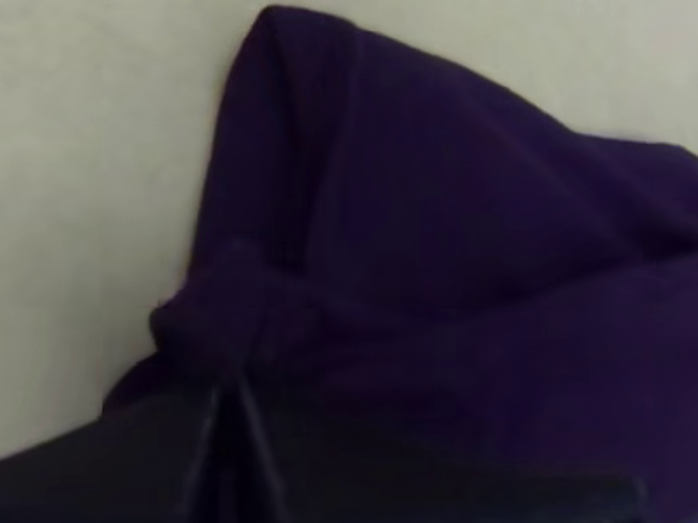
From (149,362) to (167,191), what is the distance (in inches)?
1.89

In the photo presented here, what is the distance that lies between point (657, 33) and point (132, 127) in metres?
0.31

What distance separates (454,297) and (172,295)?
95 millimetres

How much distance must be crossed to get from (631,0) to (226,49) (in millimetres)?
259

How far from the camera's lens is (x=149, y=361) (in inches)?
5.99

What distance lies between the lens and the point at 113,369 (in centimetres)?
14.8

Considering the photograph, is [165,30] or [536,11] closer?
[165,30]

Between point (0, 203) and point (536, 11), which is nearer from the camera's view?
point (0, 203)

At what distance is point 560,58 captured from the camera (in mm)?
254

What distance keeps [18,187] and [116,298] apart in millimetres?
41

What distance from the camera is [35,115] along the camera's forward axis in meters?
0.14

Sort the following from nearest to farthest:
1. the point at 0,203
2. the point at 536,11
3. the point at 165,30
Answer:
the point at 0,203 → the point at 165,30 → the point at 536,11

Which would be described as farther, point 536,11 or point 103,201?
point 536,11

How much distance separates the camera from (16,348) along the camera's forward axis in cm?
13.6

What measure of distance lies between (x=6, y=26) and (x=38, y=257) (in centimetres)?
6.9

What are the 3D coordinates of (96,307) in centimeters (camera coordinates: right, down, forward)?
(-6.6, 1.3, 14.8)

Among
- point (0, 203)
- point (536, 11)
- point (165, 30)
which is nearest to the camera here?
point (0, 203)

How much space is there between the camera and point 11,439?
0.435 ft

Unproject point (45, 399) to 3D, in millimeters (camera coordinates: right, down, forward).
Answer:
(-77, 37, 138)

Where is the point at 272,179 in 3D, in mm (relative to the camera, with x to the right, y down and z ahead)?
(-22, -24, 171)

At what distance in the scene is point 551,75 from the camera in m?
0.25

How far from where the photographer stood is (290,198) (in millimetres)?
174

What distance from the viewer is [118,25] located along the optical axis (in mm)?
159
